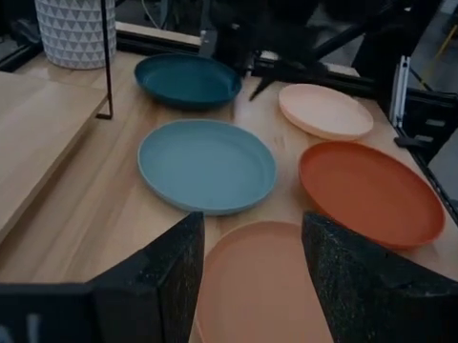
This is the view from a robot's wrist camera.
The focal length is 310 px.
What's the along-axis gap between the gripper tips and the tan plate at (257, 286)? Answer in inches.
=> 5.9 inches.
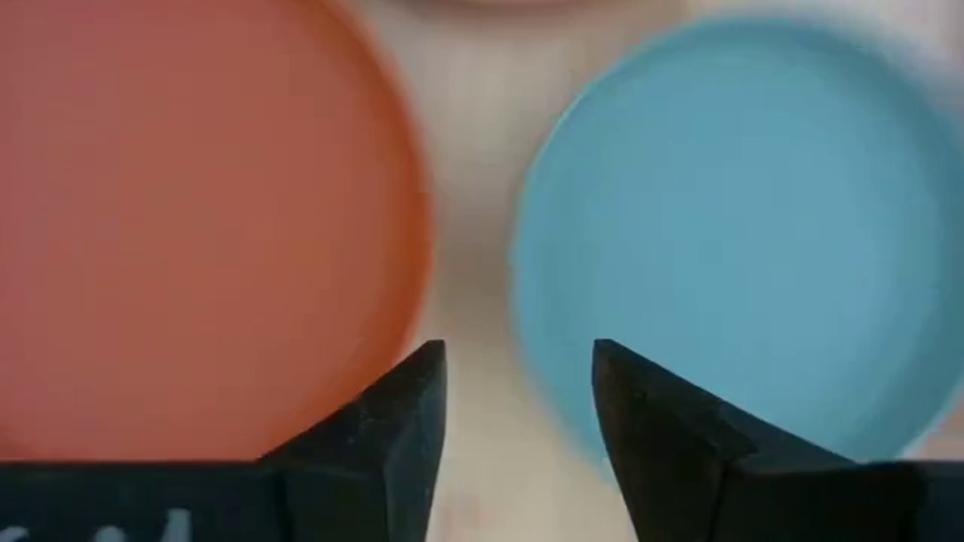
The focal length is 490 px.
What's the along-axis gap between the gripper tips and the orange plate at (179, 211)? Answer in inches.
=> 3.2 inches.
